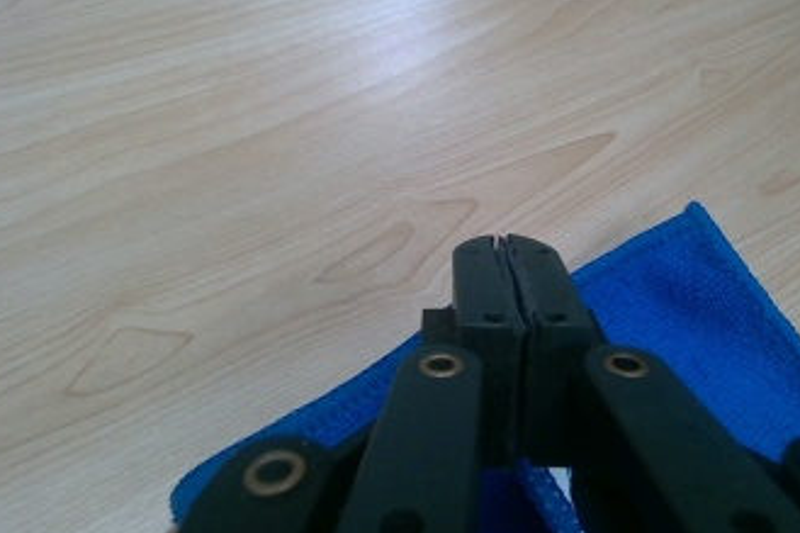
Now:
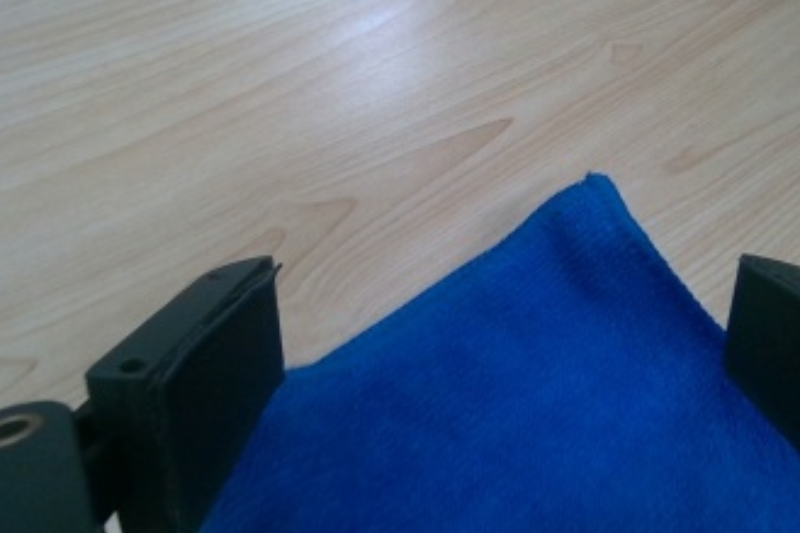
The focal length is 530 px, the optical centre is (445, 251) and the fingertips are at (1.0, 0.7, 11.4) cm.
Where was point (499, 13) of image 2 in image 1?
[594, 30]
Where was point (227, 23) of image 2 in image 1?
[340, 22]
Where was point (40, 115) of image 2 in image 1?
[172, 99]
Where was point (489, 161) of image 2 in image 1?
[597, 173]
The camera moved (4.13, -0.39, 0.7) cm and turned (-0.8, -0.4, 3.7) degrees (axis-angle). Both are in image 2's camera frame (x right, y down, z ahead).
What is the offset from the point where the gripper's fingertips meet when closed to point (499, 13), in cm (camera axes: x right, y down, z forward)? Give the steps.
Match in image 1: (594, 30)
Lens distortion: small
Without the rotation = (594, 30) rotated by (0.8, 0.4, -3.7) degrees = (584, 11)
Disparity in x = 584 − 499 = 85 px
Pixels from centre = 584 − 445 = 139 px
Depth = (focal length × move right − pixels from centre × move ahead) ÷ disparity = (530 × 4.13 − 139 × 0.7) ÷ 85 = (2188.9 − 97.3) ÷ 85 = 2091.6 ÷ 85 = 24.6 cm
Right of the camera = (x − centre x) × depth ÷ focal length = (499 − 445) × 24.6 ÷ 530 = 2.5 cm
Down from the camera = (y − centre y) × depth ÷ focal length = (13 − 251) × 24.6 ÷ 530 = -11.0 cm
Offset = (right, down, depth) − fingertips = (2.5, -11.0, 24.6) − (1.0, 0.7, 11.4) = (1.5, -11.7, 13.2) cm
If I closed now, would that point be between the fingertips? no
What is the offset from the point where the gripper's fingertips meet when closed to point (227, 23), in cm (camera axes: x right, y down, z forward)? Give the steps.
Match in image 1: (340, 22)
Lens distortion: small
Without the rotation = (340, 22) rotated by (0.8, 0.4, -3.7) degrees = (328, 21)
Disparity in x = 328 − 227 = 101 px
Pixels from centre = 328 − 445 = -117 px
Depth = (focal length × move right − pixels from centre × move ahead) ÷ disparity = (530 × 4.13 − (-117) × 0.7) ÷ 101 = (2188.9 − (-81.9)) ÷ 101 = 2270.8 ÷ 101 = 22.5 cm
Right of the camera ≈ -9.4 cm
Down from the camera ≈ -9.8 cm
Offset = (right, down, depth) − fingertips = (-9.4, -9.8, 22.5) − (1.0, 0.7, 11.4) = (-10.4, -10.5, 11.1) cm
If I closed now, would that point be between the fingertips? no
